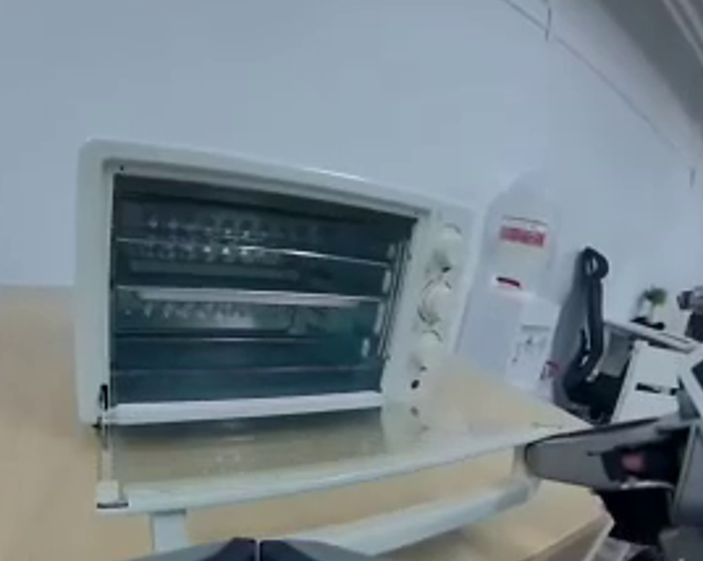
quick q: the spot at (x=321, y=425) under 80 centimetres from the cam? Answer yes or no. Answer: Yes.
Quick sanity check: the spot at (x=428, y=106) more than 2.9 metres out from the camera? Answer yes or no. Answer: No.
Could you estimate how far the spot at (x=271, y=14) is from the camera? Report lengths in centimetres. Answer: From the viewpoint of this photo, the spot at (x=271, y=14) is 117.6 centimetres away.
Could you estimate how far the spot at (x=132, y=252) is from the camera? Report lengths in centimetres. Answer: Looking through the camera, the spot at (x=132, y=252) is about 31.9 centimetres away.
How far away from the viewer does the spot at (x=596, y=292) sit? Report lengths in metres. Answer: Measured from the camera, the spot at (x=596, y=292) is 2.379 metres away.
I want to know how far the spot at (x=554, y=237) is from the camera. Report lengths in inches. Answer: From where the picture was taken, the spot at (x=554, y=237) is about 67.7 inches away.
